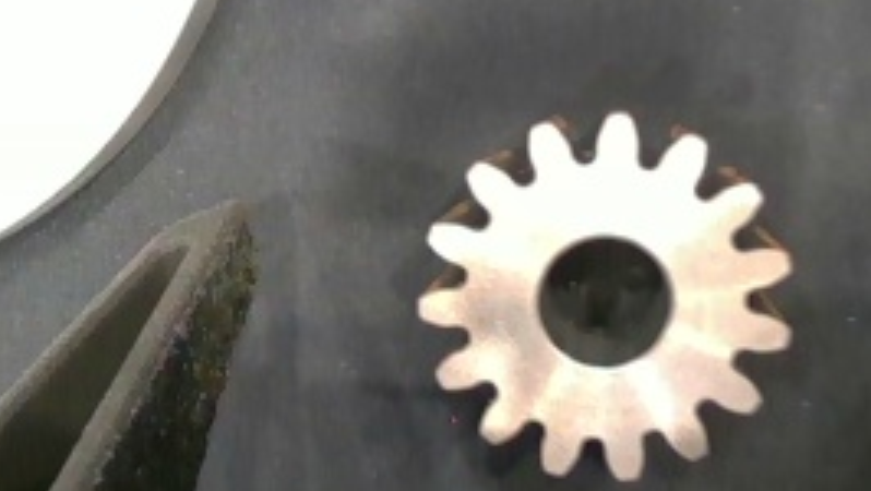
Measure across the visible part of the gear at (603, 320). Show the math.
Real span ≈ 3.7 cm
Endpoints: (599, 439), (612, 115)
Apparent span = √((612 − 599)² + (439 − 115)²) = 324 px
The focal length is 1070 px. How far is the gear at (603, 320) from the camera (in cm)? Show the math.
Depth = focal length × real span / apparent span = 1070 × 3.7 / 324 = 12.2 cm
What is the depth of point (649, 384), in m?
0.122
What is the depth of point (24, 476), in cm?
8.7
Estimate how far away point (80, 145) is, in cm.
14.1
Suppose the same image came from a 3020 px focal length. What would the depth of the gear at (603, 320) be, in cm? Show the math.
Depth = focal length × real span / apparent span = 3020 × 3.7 / 324 = 34.5 cm
